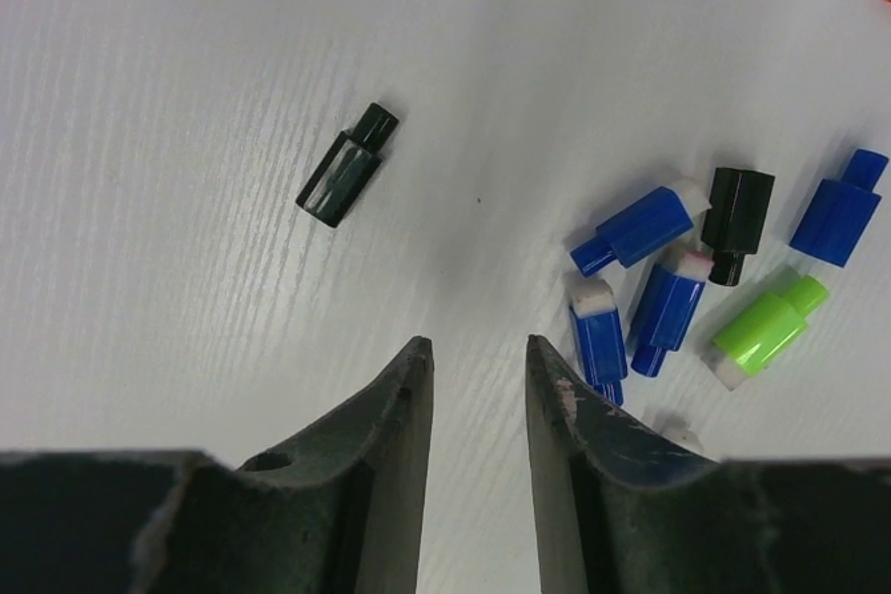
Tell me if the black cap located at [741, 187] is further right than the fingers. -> Yes
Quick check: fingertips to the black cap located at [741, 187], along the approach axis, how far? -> About 0.039 m along the axis.
